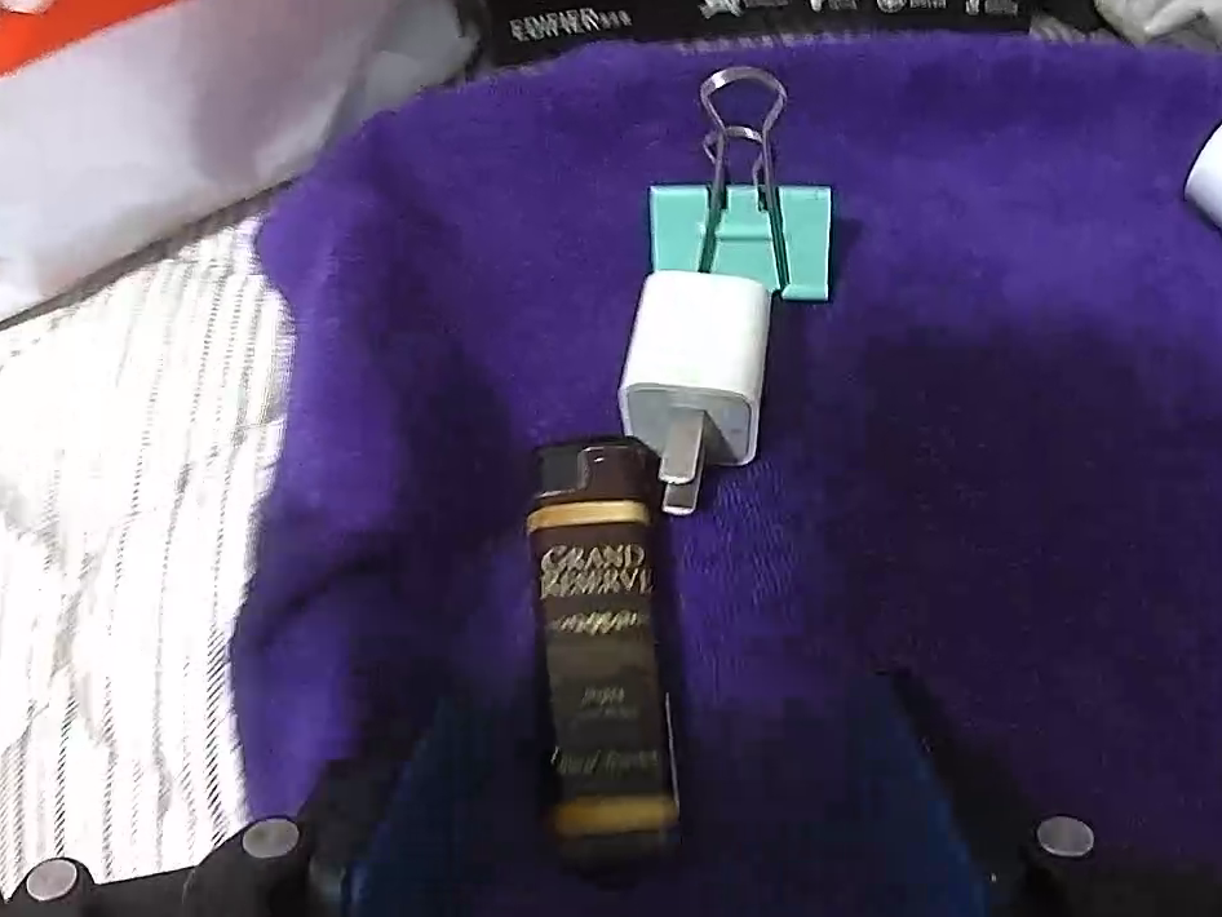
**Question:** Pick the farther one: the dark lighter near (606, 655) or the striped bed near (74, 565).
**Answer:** For the dark lighter near (606, 655) versus the striped bed near (74, 565), the deeper object is the striped bed.

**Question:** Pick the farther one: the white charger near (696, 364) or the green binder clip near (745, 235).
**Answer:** For the white charger near (696, 364) versus the green binder clip near (745, 235), the deeper object is the green binder clip.

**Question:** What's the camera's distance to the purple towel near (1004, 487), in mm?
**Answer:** In this image, the depth of the purple towel near (1004, 487) is roughly 157 mm.

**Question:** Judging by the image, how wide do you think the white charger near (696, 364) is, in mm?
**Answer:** The width across the white charger near (696, 364) works out to 26 mm.

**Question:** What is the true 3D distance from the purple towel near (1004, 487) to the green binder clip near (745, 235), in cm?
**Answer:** The distance from the purple towel near (1004, 487) to the green binder clip near (745, 235) is 8.0 cm.

